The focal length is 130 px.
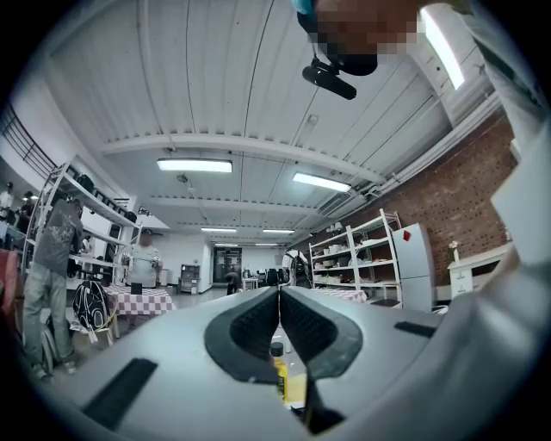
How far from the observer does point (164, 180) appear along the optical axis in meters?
2.28

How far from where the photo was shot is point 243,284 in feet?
16.40

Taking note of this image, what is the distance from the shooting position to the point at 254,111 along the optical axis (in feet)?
4.38

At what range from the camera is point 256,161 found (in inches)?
86.06

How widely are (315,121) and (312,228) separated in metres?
4.39

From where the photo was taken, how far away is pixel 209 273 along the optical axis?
4993mm

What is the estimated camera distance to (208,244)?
514.3cm

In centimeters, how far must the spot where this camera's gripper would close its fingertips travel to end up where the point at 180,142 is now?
221.3

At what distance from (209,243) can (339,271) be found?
16.796 ft

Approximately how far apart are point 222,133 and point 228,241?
409.7 cm

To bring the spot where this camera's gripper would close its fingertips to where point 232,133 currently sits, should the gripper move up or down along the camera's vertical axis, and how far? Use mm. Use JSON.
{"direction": "up", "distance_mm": 1334}

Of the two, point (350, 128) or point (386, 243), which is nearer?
point (350, 128)

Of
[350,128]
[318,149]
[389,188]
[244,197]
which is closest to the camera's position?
[350,128]

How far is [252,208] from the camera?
3.54 m

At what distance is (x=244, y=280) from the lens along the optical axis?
4.96 metres

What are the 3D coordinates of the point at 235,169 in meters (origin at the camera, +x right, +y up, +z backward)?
(-0.808, 1.010, -2.318)

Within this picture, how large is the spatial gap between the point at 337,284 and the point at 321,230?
2.21 metres

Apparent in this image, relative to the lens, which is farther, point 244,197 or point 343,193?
point 244,197

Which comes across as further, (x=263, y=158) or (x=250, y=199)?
(x=250, y=199)

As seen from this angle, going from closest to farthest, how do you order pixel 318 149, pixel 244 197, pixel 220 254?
pixel 318 149
pixel 244 197
pixel 220 254

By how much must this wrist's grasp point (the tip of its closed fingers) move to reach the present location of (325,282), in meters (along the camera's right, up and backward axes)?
(1.520, -1.861, -3.657)

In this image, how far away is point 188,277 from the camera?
15.001ft

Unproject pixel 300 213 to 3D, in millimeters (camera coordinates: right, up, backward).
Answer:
(685, 268, -3931)

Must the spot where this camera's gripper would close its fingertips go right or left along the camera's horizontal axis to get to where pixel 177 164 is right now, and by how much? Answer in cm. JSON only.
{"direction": "left", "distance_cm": 149.1}

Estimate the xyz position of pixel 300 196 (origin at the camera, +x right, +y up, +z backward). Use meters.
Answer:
(0.599, 0.675, -3.416)

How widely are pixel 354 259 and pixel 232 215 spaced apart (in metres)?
3.77

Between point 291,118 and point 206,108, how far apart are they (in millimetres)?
1110
